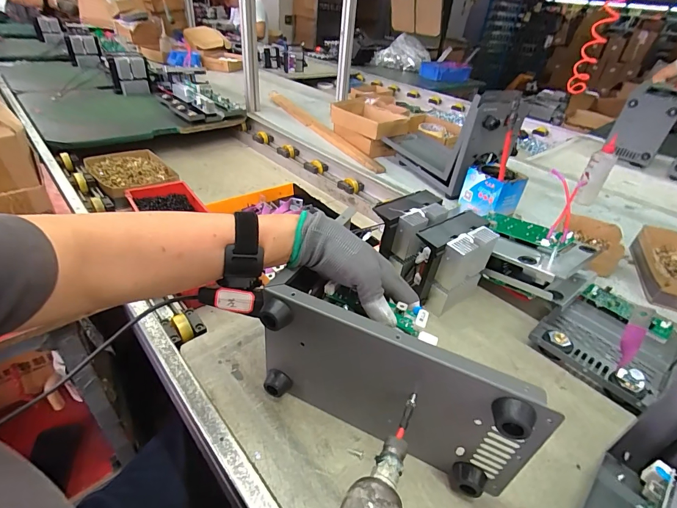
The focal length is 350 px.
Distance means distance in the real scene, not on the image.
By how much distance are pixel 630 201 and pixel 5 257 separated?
4.036 ft

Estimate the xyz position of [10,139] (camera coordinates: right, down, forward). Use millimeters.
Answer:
(-498, -174, 536)

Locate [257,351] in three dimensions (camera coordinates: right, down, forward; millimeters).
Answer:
(-105, 128, 460)

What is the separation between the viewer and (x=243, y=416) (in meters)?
0.388

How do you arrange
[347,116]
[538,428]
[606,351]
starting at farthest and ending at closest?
[347,116] > [606,351] > [538,428]

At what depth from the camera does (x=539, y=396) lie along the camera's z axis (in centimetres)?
27.1

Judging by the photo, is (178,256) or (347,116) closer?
(178,256)

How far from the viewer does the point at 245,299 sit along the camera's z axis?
0.357 meters

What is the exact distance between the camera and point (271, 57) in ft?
6.507

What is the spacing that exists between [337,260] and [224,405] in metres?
0.216

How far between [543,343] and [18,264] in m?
0.572

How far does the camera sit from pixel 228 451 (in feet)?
1.165

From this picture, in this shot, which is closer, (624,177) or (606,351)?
(606,351)

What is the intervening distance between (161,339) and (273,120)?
97.3cm

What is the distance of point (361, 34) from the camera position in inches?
84.10

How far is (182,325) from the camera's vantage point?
50.5cm

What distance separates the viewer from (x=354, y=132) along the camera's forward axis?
1042mm

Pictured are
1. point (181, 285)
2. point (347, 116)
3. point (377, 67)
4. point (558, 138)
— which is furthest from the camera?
point (377, 67)

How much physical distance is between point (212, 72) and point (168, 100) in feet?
2.254

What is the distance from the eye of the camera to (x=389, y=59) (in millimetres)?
2312

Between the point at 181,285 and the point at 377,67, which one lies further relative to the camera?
the point at 377,67

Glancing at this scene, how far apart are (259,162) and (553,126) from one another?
1.313 metres

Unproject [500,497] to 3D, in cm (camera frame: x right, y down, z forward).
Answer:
(15.9, 24.0, 34.7)
